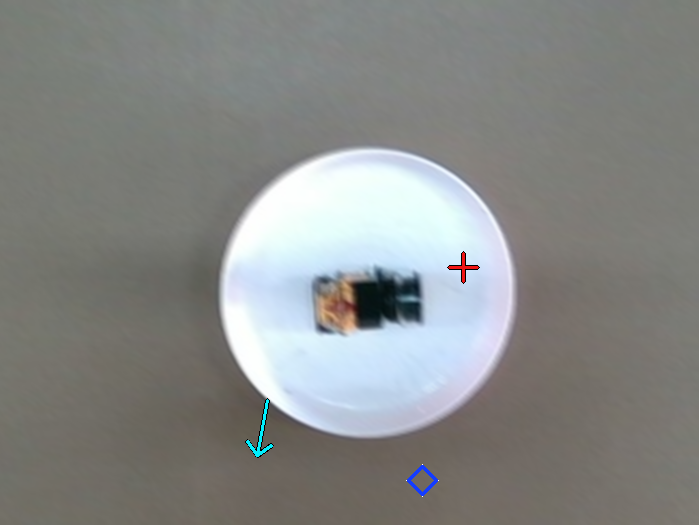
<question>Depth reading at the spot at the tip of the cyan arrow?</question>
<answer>56.2cm</answer>
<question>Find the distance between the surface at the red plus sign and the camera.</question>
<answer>54.2cm</answer>
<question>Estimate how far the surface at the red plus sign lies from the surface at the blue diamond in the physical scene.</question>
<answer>15.2cm</answer>
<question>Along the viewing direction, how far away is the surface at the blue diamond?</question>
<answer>56.9cm</answer>
